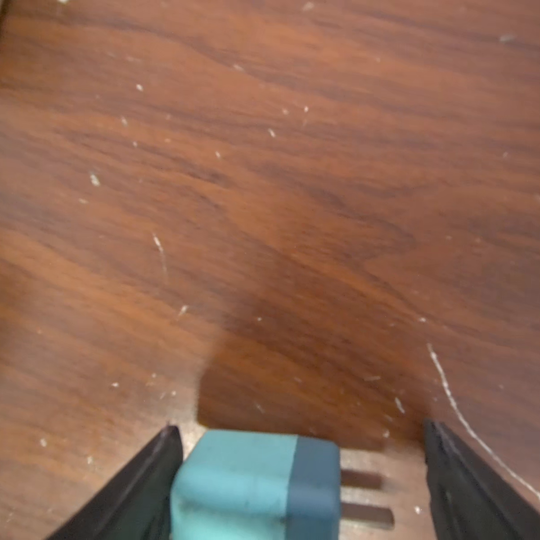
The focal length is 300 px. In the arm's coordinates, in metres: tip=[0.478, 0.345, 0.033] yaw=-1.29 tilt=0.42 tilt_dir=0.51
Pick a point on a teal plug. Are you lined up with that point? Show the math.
Teal plug: pixel (257, 484)
Where the gripper would land: (287, 445)
Error right in the picture ≈ -0.006 m
Error up in the picture ≈ 0.002 m
Picture right, in the arm's axes = (cos(yaw), sin(yaw)) = (cos(-1.29), sin(-1.29)) = (0.277, -0.961)
Picture up, in the arm's axes = (-sin(yaw), cos(yaw)) = (0.961, 0.277)
Move = error right × picture right + error up × picture up = -0.006 × (0.277, -0.961) + 0.002 × (0.961, 0.277) = (0.000, 0.006) m
Goal = tip + move = (0.478, 0.345) + (0.000, 0.006) = (0.478, 0.351) m
Distance to move = √(0.000² + 0.006²) = 0.006 m
Lined up (within 0.02 m)? 0.006 < 0.02, so yes
